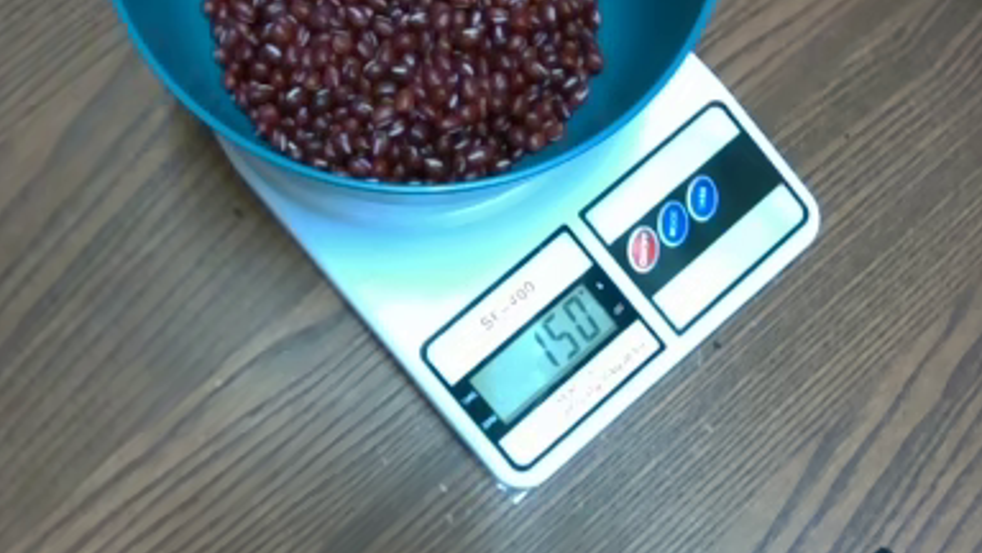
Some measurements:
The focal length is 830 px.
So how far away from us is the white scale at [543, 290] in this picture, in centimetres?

28.6

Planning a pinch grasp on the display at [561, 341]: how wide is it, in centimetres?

2.1

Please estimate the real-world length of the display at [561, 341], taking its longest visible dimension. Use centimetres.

5.1

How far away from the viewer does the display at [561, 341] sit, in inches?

11.2

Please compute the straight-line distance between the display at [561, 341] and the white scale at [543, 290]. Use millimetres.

19

